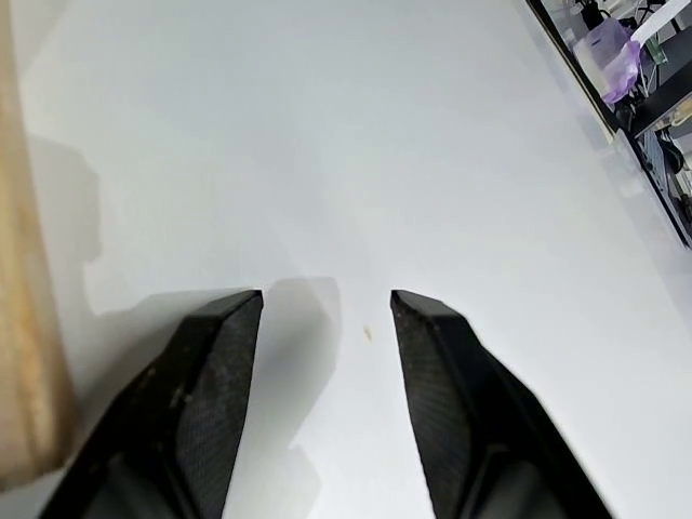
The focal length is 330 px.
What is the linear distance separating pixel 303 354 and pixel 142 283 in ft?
0.167

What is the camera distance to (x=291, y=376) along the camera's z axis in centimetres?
10.3

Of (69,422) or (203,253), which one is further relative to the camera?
(203,253)

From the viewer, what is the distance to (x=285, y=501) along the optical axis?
0.296 feet

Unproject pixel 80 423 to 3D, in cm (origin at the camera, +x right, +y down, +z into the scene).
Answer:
(-5.7, 3.2, 7.2)

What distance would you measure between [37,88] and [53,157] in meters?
0.022

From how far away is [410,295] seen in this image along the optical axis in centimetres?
10.3

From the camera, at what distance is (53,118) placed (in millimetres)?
88

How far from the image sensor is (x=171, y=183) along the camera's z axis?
0.102 meters

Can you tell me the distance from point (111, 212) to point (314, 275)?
63mm

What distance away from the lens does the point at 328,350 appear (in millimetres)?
113

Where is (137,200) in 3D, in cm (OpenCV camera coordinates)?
(-5.8, -2.2, 9.5)

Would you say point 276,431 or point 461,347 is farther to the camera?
point 276,431

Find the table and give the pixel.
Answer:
[378,130]

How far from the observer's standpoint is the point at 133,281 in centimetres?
8.8

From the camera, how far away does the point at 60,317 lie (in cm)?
7.6

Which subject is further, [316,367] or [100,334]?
[316,367]

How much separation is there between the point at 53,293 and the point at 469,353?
9.4cm
